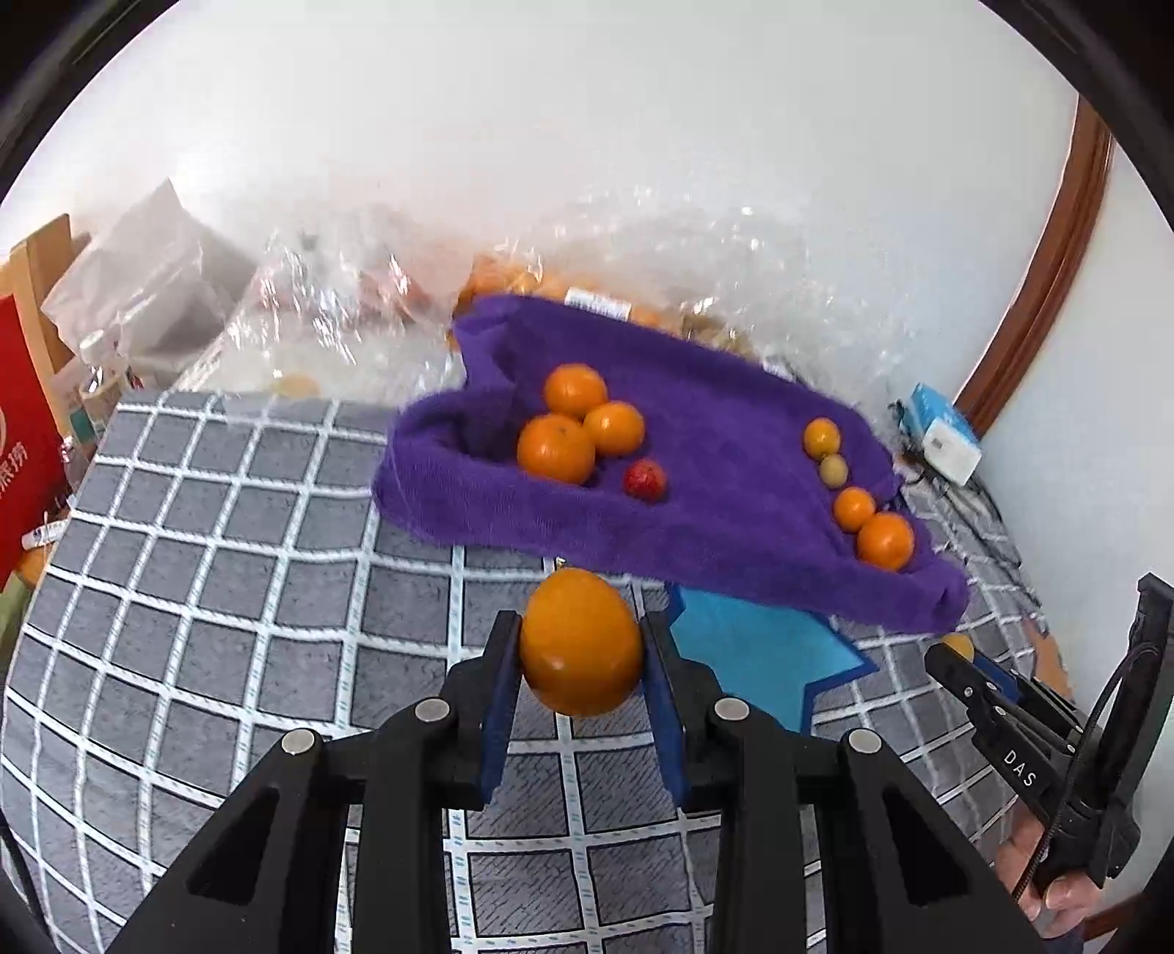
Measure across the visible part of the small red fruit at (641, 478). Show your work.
Real size ≈ 2.5 cm
Edges: (625, 473), (667, 487)
Size in the image = √((667 − 625)² + (487 − 473)²) = 44 px
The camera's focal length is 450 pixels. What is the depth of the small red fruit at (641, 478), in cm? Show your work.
Depth = focal length × real size / size in the image = 450 × 2.5 / 44 = 25.6 cm
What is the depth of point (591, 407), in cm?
26.1
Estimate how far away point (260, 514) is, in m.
0.182
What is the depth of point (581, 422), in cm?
26.2
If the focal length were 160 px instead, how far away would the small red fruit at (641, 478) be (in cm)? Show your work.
Depth = focal length × real size / size in the image = 160 × 2.5 / 44 = 9.1 cm
